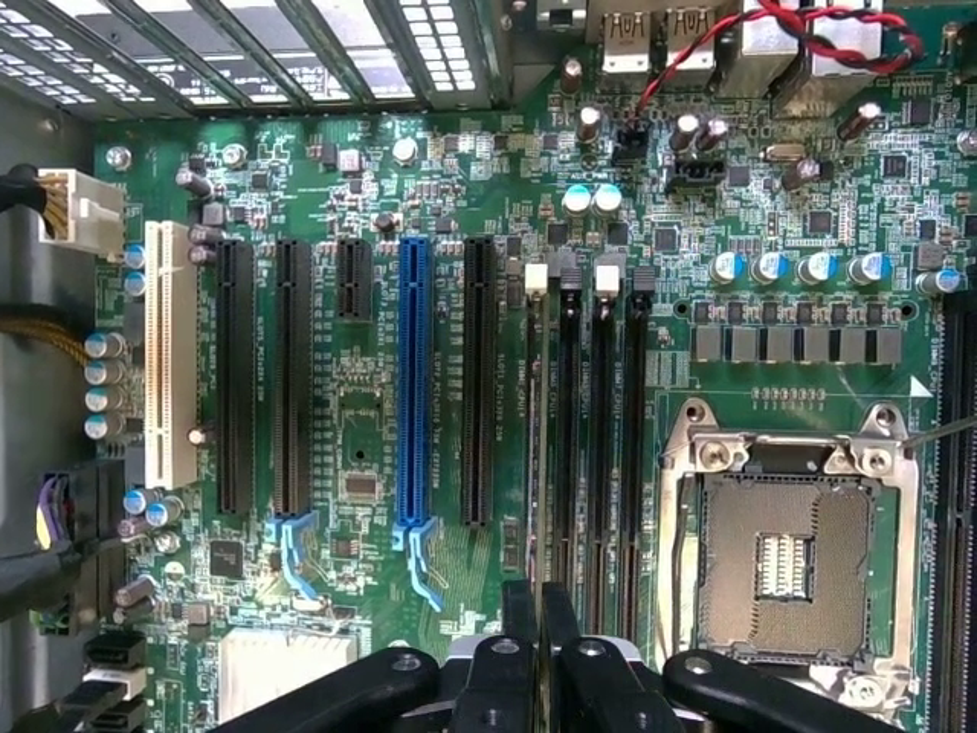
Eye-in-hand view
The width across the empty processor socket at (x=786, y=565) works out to 5 cm.
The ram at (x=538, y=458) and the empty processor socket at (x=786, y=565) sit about 8 cm from each other.
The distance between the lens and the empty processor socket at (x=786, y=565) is 19 cm.
